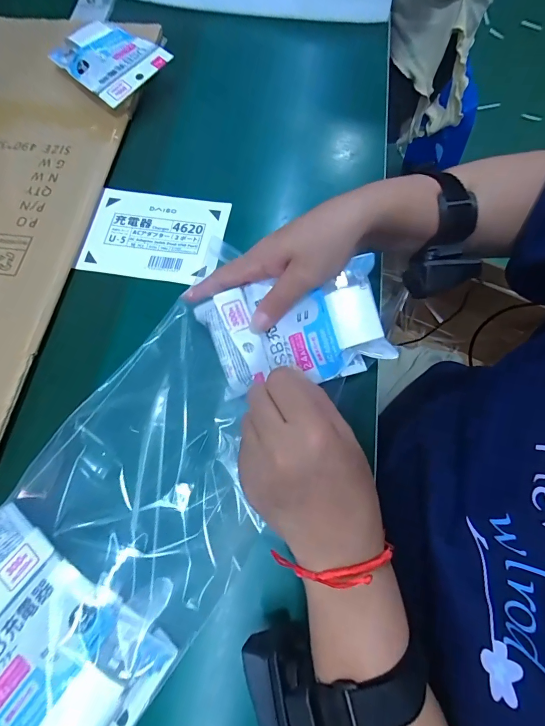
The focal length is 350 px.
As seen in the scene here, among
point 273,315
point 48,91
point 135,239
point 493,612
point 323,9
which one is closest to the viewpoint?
point 493,612

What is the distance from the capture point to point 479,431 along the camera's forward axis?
0.846 feet

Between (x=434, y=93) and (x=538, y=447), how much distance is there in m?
0.83

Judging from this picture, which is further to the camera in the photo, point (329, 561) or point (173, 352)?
point (173, 352)

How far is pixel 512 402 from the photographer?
0.772 ft

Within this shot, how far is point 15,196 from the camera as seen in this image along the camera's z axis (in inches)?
15.28

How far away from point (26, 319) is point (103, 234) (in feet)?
0.38

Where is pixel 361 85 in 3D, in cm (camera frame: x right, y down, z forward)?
(12.3, -37.6, 45.4)

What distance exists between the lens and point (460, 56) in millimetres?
636

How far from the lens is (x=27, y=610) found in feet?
0.81

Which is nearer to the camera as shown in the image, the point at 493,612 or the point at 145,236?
the point at 493,612

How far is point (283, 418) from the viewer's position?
202mm

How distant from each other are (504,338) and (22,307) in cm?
92.5

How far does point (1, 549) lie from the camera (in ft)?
0.88

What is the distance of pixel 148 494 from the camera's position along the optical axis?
0.29 meters

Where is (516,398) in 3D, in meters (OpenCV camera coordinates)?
(0.170, 0.024, 0.232)

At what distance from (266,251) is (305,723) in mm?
289

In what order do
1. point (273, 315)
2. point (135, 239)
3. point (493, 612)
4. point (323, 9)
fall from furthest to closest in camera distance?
point (323, 9), point (135, 239), point (273, 315), point (493, 612)

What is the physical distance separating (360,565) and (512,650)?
0.08 m

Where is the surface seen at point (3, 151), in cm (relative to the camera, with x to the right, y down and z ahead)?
(-30.2, -24.2, 41.0)

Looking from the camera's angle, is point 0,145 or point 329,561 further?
point 0,145

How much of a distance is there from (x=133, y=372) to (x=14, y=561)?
0.489ft

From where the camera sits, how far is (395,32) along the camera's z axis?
67.3 centimetres
